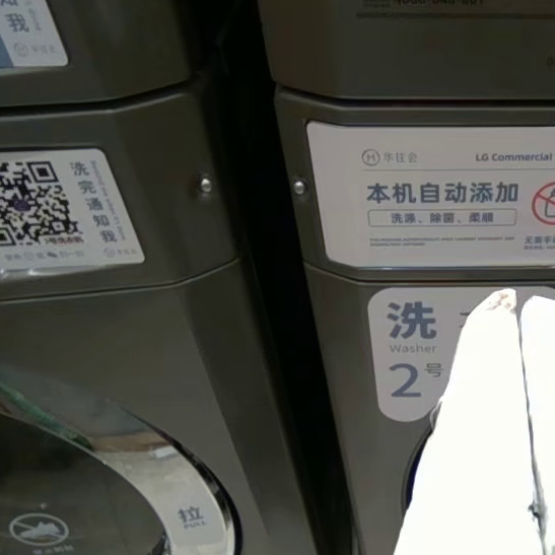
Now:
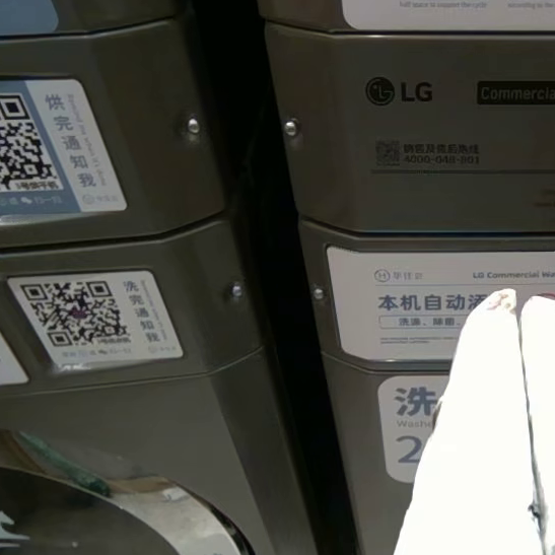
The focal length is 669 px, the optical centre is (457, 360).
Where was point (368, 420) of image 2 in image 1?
[358, 345]
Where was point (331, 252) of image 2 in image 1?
[311, 128]
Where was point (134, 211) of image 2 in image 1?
[77, 68]
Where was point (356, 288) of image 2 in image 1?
[341, 175]
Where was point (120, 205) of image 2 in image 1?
[60, 59]
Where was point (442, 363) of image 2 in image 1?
[440, 275]
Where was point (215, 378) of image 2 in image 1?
[183, 293]
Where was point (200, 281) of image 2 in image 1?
[161, 167]
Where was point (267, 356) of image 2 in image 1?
[243, 271]
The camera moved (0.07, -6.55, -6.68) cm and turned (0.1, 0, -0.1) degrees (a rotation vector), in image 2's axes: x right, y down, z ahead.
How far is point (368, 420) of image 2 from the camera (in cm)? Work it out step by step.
Match in image 1: (358, 345)
Lens distortion: small
Without the rotation = (358, 345) rotated by (-0.1, 0, 0.1) degrees = (358, 346)
Shift in y = 346 - 420 = -74 px
Pixels from centre = 346 - 360 = -14 px
Depth = (focal length × move down - pixels from centre × move ahead) / shift = (669 × (-6.55) - (-14) × (-6.68)) / (-74) = (-4381.95 - 93.52) / (-74) = -4475.47 / (-74) = 60.5 cm
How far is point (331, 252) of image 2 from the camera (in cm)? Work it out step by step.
Match in image 1: (311, 128)
Lens distortion: small
Without the rotation = (311, 128) rotated by (-0.1, 0, 0.1) degrees = (311, 129)
Shift in y = 129 - 252 = -123 px
Pixels from centre = 129 - 360 = -231 px
Depth = (focal length × move down - pixels from centre × move ahead) / shift = (669 × (-6.55) - (-231) × (-6.68)) / (-123) = (-4381.95 - 1543.08) / (-123) = -5925.03 / (-123) = 48.2 cm
